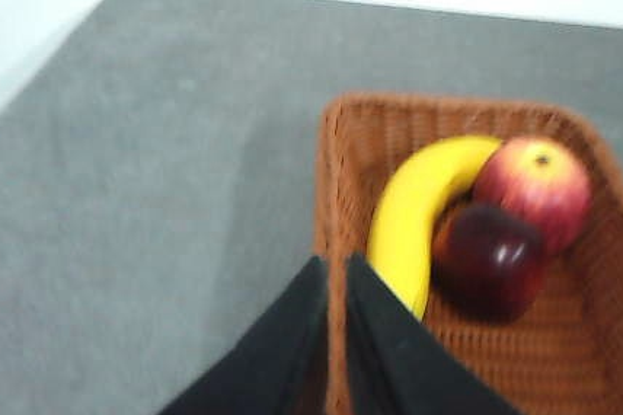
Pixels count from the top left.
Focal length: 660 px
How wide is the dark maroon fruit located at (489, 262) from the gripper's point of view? about 5.9 centimetres
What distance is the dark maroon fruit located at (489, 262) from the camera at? about 35.4 centimetres
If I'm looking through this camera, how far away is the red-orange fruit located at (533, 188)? about 39.0 centimetres
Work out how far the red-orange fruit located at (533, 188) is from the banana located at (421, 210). about 6.7 centimetres
